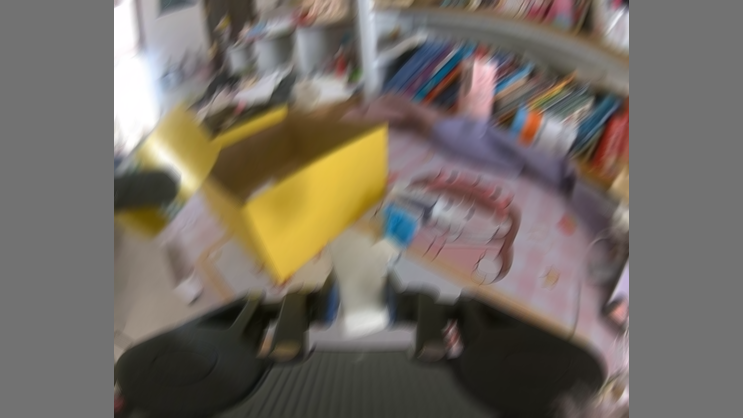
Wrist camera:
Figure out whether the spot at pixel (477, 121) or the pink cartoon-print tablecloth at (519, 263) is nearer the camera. It's the pink cartoon-print tablecloth at (519, 263).
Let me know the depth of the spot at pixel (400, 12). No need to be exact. Around 56 centimetres.
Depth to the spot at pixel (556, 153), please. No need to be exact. Maybe 43 centimetres.
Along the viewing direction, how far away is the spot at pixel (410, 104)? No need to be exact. It's about 53 centimetres away.
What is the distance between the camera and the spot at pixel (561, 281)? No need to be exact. The depth is 25 centimetres.
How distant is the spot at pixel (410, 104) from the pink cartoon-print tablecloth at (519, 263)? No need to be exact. Approximately 41 centimetres.
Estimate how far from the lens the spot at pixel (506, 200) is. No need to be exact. The spot at pixel (506, 200) sits about 38 centimetres away.
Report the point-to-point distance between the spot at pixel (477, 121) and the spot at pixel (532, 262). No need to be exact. roughly 30 centimetres
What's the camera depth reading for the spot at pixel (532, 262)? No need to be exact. Around 28 centimetres.
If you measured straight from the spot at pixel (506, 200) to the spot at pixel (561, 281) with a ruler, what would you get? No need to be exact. ~17 centimetres
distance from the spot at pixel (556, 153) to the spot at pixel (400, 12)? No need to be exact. Just about 56 centimetres.
